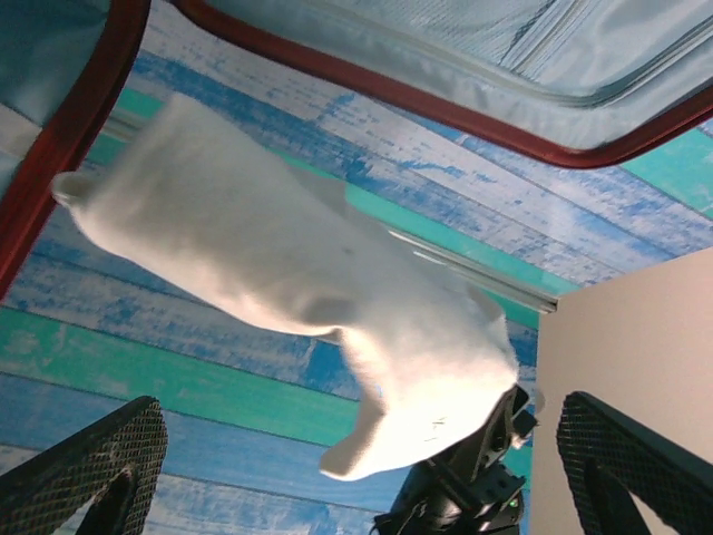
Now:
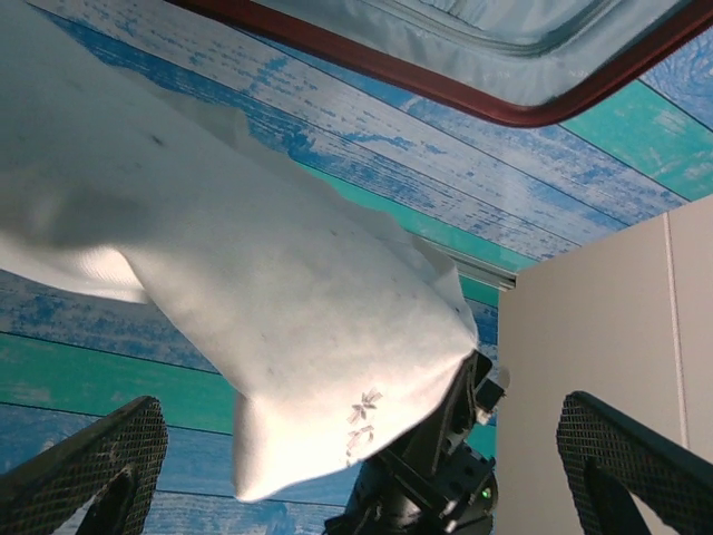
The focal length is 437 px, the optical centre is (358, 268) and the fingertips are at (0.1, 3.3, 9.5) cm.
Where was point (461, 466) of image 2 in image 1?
[496, 478]
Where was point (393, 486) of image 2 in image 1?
[437, 489]
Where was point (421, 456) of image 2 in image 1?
[464, 465]
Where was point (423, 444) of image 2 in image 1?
[466, 455]
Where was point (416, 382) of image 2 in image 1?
[472, 408]
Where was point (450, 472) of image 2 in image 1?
[486, 481]
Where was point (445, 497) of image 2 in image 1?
[481, 501]
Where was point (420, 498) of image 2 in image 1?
[460, 500]
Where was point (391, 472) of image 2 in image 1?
[438, 475]
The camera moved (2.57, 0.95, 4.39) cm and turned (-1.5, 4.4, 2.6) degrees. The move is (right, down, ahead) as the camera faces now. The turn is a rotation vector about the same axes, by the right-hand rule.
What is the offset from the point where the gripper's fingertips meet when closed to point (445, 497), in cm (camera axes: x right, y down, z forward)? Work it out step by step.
Match in image 1: (481, 501)
Lens distortion: small
With the camera's turn undone = (481, 501) rotated by (1.5, -4.4, -2.6) degrees = (454, 477)
Disparity in y = 477 - 497 = -20 px
Pixels from centre = 477 - 268 = 209 px
Depth = (focal length · move down - pixels from centre · move ahead) / disparity = (437 · 0.95 - 209 · 4.39) / (-20) = (415.15 - 917.51) / (-20) = -502.36 / (-20) = 25.1 cm
Right of the camera = (x - centre x) · depth / focal length = (445 - 358) · 25.1 / 437 = 5.0 cm
Down from the camera = (y - centre y) · depth / focal length = (497 - 268) · 25.1 / 437 = 13.2 cm
From the fingertips = (right, down, depth) - fingertips = (5.0, 13.2, 25.1) - (0.1, 3.3, 9.5) = (4.9, 9.9, 15.6) cm
Between the fingers? no
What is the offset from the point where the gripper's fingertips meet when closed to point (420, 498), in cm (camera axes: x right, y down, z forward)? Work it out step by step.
Match in image 1: (460, 500)
Lens distortion: too large to triangulate
Depth by eye ≈ 27.0 cm
Right of the camera ≈ 3.9 cm
Down from the camera ≈ 14.4 cm
From the fingertips = (right, down, depth) - fingertips = (3.9, 14.4, 27.0) - (0.1, 3.3, 9.5) = (3.8, 11.1, 17.5) cm
Between the fingers? no
